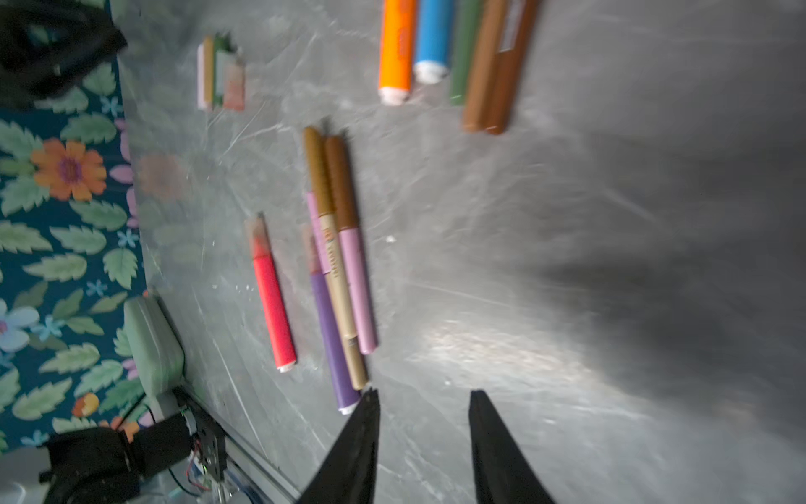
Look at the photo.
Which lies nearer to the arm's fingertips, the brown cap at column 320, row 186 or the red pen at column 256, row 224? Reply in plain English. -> Should be the brown cap.
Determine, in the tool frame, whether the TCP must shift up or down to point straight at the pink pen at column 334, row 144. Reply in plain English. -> Move up.
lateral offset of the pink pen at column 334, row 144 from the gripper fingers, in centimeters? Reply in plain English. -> 5.5 centimeters left or so.
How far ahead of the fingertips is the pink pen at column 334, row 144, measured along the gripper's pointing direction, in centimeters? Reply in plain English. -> 13.2 centimeters in the pointing direction.
